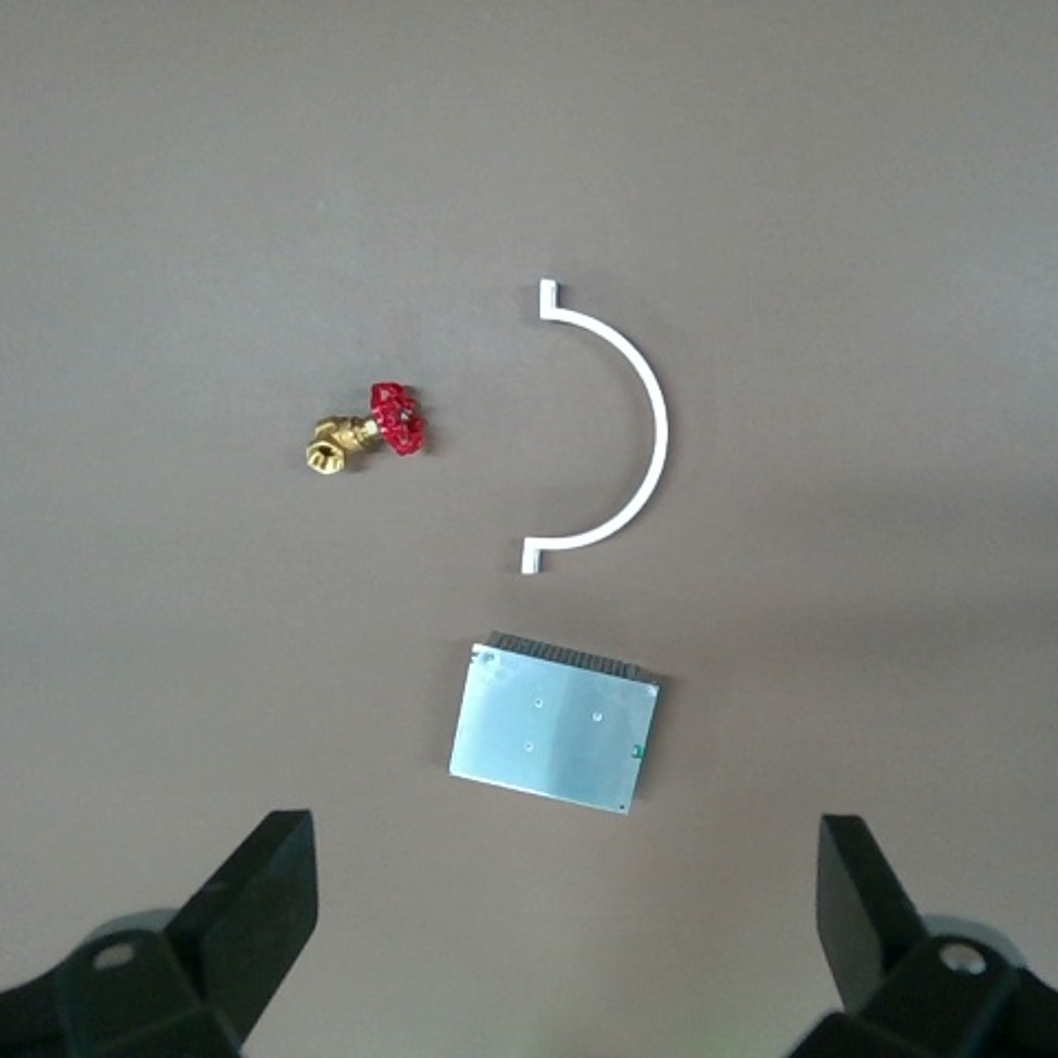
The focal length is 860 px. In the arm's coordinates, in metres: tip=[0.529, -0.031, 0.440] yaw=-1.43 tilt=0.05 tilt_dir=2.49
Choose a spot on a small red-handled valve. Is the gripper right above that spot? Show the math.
Small red-handled valve: at (395, 424)
Where the gripper would land: (629, 548)
Gap right in the picture: about -0.151 m
Gap up in the picture: about 0.089 m
Picture right, in the arm's axes = (cos(yaw), sin(yaw)) = (cos(-1.43), sin(-1.43)) = (0.140, -0.990)
Picture up, in the arm's axes = (-sin(yaw), cos(yaw)) = (0.990, 0.140)
Move = gap right * picture right + gap up * picture up = -0.151 * (0.140, -0.990) + 0.089 * (0.990, 0.140) = (0.067, 0.162) m
Goal = tip + move = (0.529, -0.031) + (0.067, 0.162) = (0.596, 0.131) m
Length of the move = sqrt(0.067^2 + 0.162^2) = 0.175 m
Lined up (within 0.02 m)? 0.175 >= 0.02, so no
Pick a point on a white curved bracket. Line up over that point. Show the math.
White curved bracket: at (536, 545)
Where the gripper would land: (629, 548)
Gap right in the picture: about -0.062 m
Gap up in the picture: about 0.006 m
Picture right, in the arm's axes = (cos(yaw), sin(yaw)) = (cos(-1.43), sin(-1.43)) = (0.140, -0.990)
Picture up, in the arm's axes = (-sin(yaw), cos(yaw)) = (0.990, 0.140)
Move = gap right * picture right + gap up * picture up = -0.062 * (0.140, -0.990) + 0.006 * (0.990, 0.140) = (-0.003, 0.062) m
Goal = tip + move = (0.529, -0.031) + (-0.003, 0.062) = (0.526, 0.031) m
Length of the move = sqrt((-0.003)^2 + 0.062^2) = 0.062 m
Lined up to begin with (within 0.02 m)? 0.062 >= 0.02, so no
